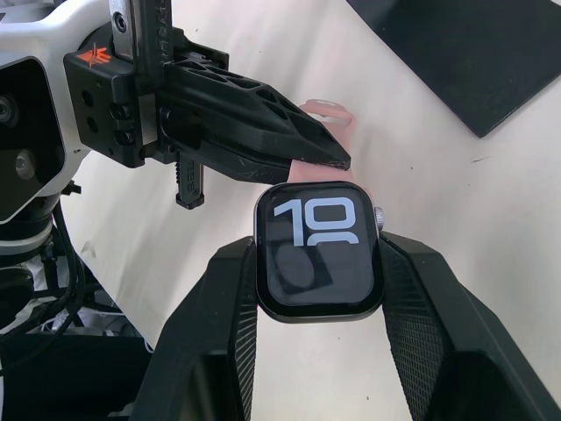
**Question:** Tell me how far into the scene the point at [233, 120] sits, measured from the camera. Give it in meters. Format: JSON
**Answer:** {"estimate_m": 0.111}

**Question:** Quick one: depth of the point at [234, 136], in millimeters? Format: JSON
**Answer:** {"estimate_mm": 115}

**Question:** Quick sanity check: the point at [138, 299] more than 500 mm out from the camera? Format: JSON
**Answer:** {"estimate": false}

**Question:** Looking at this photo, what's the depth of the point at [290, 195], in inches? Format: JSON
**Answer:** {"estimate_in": 3.9}

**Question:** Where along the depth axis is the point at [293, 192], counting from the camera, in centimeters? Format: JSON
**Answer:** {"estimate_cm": 9.9}

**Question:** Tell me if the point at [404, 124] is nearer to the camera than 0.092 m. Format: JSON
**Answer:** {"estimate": false}

